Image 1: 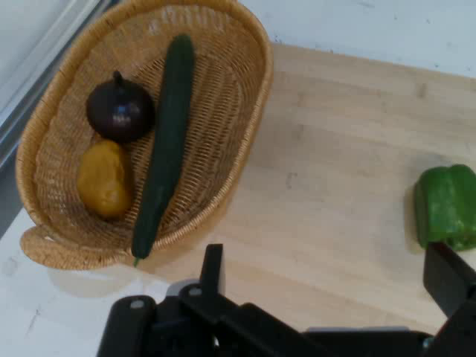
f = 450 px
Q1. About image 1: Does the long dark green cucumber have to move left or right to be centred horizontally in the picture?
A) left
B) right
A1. B) right

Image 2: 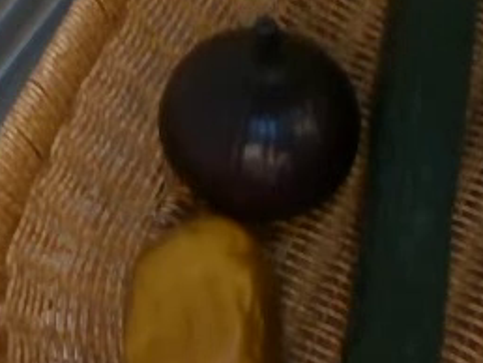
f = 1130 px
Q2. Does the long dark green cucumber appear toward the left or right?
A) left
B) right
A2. B) right

